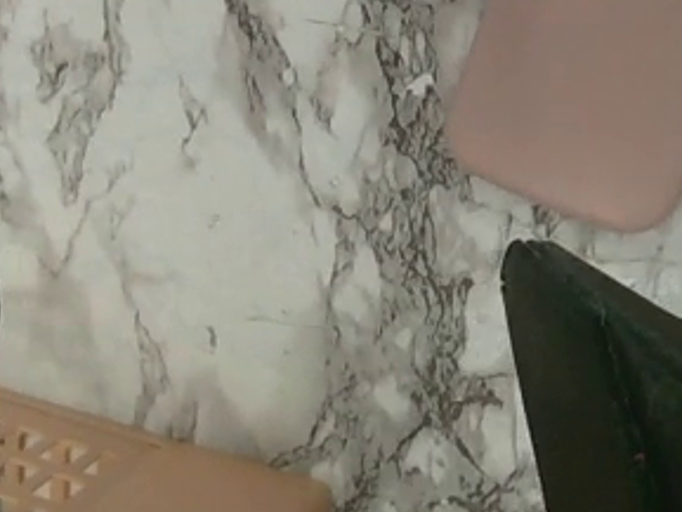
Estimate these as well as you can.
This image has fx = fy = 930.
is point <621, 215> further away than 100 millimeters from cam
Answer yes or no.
Yes.
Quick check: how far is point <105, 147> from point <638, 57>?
200 millimeters.
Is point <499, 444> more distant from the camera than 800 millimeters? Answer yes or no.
No.
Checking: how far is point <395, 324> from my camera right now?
330 millimeters.
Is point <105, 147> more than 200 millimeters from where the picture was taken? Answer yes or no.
Yes.
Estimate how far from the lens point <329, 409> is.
349 millimeters.
